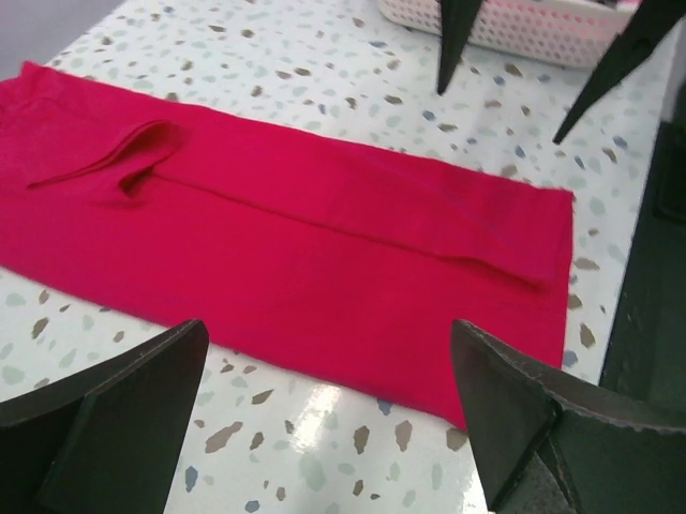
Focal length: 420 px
(1) gripper pushed 370 millimeters where it points... still short of the red fabric at pixel <327, 257>? Yes or no?
Solution: no
